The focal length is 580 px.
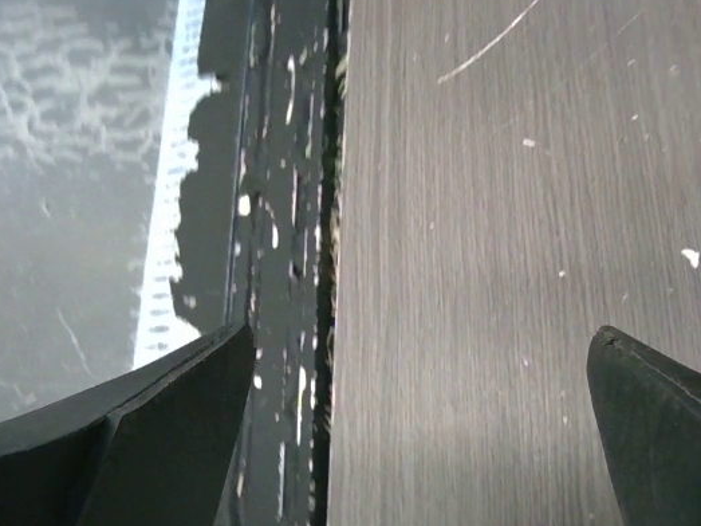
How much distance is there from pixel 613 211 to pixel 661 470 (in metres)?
0.216

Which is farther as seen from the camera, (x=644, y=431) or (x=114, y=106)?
(x=114, y=106)

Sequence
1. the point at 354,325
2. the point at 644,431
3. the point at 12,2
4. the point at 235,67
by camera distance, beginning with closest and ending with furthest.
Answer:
the point at 644,431, the point at 354,325, the point at 235,67, the point at 12,2

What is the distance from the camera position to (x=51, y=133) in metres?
0.478

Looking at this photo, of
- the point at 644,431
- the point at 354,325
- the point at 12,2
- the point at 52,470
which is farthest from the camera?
the point at 12,2

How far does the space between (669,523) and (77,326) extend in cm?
39.4

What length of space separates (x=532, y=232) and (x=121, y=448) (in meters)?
0.251

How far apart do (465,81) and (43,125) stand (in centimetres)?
33.7

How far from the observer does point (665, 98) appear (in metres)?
0.290

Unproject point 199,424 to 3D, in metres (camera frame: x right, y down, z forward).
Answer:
(-0.030, 0.032, 0.121)

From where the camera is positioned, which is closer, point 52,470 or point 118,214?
point 52,470

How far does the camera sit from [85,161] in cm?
45.4

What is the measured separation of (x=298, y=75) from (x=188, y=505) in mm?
332

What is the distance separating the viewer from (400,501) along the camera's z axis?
291 mm

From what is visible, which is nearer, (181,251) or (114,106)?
(181,251)

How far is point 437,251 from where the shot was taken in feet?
1.053

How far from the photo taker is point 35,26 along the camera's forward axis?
0.528 metres

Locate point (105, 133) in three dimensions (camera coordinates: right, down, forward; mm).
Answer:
(-178, -95, 453)

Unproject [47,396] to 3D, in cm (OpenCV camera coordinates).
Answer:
(-19.4, 8.7, 40.2)

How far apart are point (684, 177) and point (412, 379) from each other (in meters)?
0.175

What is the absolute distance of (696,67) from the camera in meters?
0.288

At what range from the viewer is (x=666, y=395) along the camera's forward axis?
0.093 m

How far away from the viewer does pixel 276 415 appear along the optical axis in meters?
0.333
